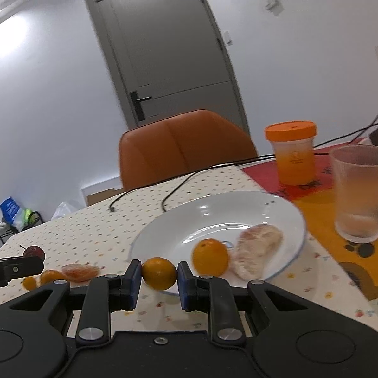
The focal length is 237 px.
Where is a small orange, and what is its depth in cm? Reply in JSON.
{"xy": [159, 273], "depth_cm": 12.5}
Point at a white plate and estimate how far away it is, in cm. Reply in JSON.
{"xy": [218, 206], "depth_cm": 34.2}
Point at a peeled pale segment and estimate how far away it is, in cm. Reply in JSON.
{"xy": [259, 250], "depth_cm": 23.5}
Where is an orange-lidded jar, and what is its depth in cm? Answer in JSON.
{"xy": [292, 152], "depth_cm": 35.7}
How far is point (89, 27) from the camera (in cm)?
135.0
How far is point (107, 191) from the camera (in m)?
1.804
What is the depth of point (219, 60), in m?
1.483
